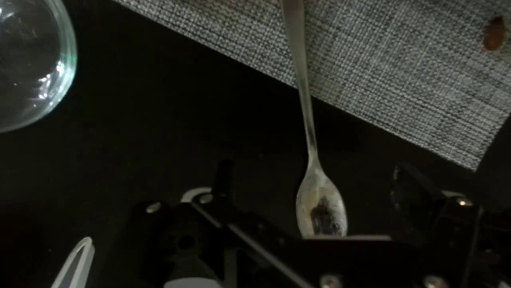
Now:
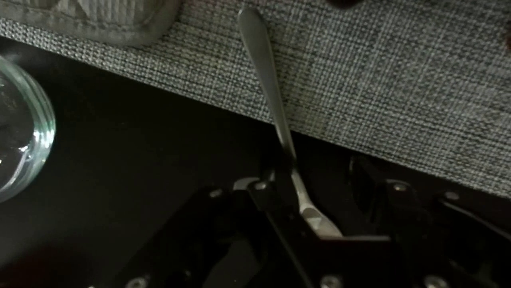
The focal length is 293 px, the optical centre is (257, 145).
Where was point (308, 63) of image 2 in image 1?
[332, 36]
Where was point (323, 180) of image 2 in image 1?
[330, 144]
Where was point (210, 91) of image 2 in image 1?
[242, 49]
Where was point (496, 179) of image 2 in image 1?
[463, 153]
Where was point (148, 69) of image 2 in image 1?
[184, 19]
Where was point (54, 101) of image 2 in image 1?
[75, 37]
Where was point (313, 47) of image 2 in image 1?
[339, 23]
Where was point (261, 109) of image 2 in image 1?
[285, 72]
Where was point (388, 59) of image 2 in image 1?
[396, 42]
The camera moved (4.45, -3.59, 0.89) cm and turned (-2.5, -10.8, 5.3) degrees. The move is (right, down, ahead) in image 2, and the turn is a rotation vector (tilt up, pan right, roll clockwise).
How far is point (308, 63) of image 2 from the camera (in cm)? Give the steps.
Same point in image 1: (332, 36)
Lens distortion: small
Without the rotation = (332, 36) rotated by (2.5, 10.8, -5.3) degrees = (384, 3)
Disparity in x = 384 - 308 = 76 px
Pixels from centre = 384 - 257 = 127 px
Depth = (focal length * move right - pixels from centre * move ahead) / disparity = (293 * 4.45 - 127 * 0.89) / 76 = (1303.85 - 113.03) / 76 = 1190.82 / 76 = 15.7 cm
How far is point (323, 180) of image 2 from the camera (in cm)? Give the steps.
Same point in image 1: (330, 144)
Lens distortion: small
Without the rotation = (330, 144) rotated by (2.5, 10.8, -5.3) degrees = (391, 121)
Disparity in x = 391 - 323 = 68 px
Pixels from centre = 391 - 257 = 134 px
Depth = (focal length * move right - pixels from centre * move ahead) / disparity = (293 * 4.45 - 134 * 0.89) / 68 = (1303.85 - 119.26) / 68 = 1184.59 / 68 = 17.4 cm
